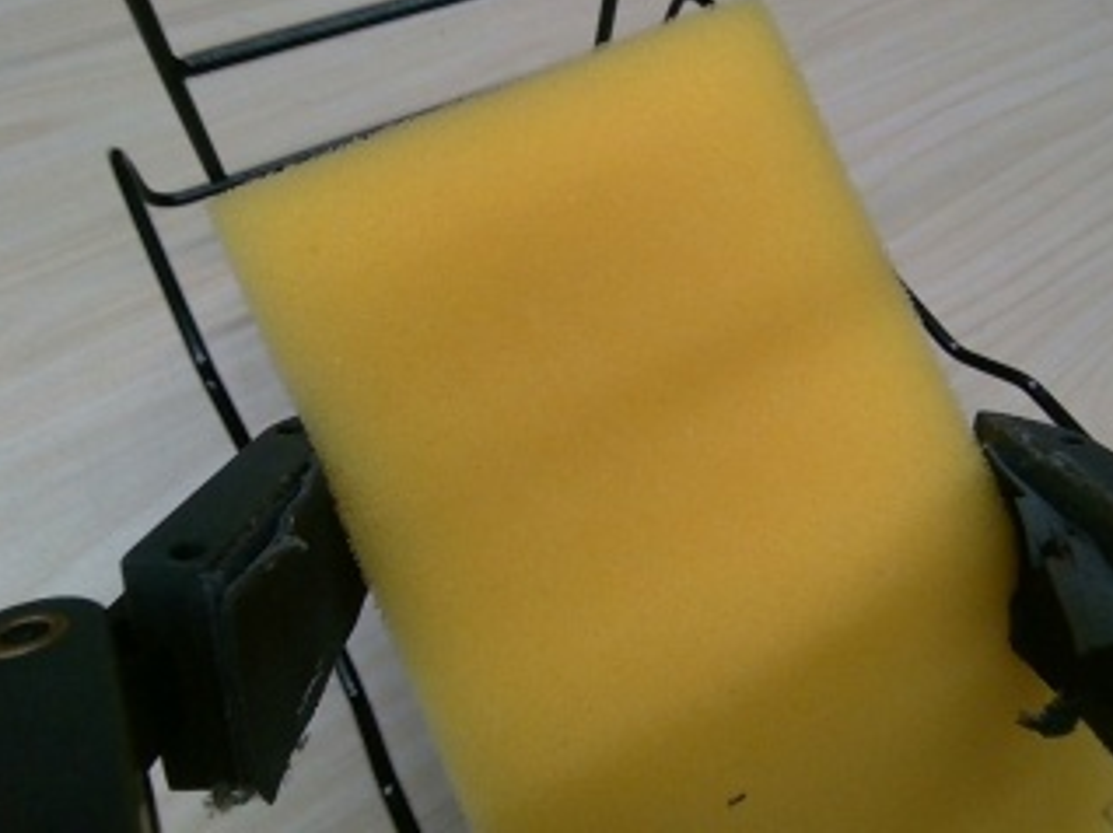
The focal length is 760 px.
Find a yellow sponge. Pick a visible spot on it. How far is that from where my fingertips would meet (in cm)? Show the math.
Where the fingertips would meet: pixel (663, 463), depth ≈ 11.4 cm
Yellow sponge: pixel (663, 484), depth ≈ 7.8 cm
Forward = object depth - fingertip depth = 7.8 - 11.4 = -3.6 cm
Right of the fingertips ≈ -0.3 cm
Down from the fingertips ≈ 0.0 cm
Straight-line distance = sqrt(forward^2 + right^2 + down^2) = sqrt((-3.6)^2 + (-0.3)^2 + 0.0^2) = 3.6 cm
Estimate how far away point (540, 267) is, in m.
0.079
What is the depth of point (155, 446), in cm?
18.4
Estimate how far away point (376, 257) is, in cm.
7.7
